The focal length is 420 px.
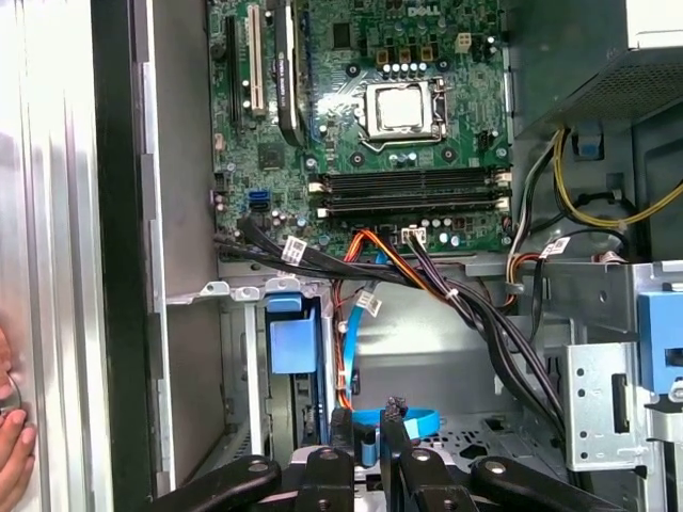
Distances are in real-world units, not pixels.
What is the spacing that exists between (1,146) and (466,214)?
1.360 feet

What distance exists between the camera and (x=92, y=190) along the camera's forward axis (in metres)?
0.37

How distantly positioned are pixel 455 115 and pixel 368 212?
11.0 centimetres

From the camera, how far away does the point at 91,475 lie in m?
0.38

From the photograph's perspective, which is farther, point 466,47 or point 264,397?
point 466,47

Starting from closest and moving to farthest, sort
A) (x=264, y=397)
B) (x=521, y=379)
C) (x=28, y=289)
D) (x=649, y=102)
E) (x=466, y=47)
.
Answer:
(x=264, y=397) → (x=521, y=379) → (x=649, y=102) → (x=466, y=47) → (x=28, y=289)

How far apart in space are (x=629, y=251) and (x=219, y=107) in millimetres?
332

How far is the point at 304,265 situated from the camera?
0.938ft

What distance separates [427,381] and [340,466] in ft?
0.91

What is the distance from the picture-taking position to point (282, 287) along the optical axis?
8.25 inches

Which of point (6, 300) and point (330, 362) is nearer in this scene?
point (330, 362)

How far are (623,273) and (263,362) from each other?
0.19 m

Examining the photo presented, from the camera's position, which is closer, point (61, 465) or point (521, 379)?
point (521, 379)

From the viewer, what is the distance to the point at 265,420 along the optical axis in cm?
21.8

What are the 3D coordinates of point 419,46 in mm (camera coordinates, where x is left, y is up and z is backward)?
(-65, 178, -348)

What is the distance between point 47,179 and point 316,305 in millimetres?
307

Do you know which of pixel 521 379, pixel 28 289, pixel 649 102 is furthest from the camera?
pixel 28 289

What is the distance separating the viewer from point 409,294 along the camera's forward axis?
0.37m

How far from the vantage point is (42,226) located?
1.226 ft

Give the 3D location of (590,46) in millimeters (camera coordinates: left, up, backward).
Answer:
(-142, 122, -237)

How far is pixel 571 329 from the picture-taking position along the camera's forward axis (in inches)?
10.22

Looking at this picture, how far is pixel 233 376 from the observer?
364mm

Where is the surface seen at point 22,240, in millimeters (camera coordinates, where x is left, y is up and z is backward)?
(286, 18, -374)
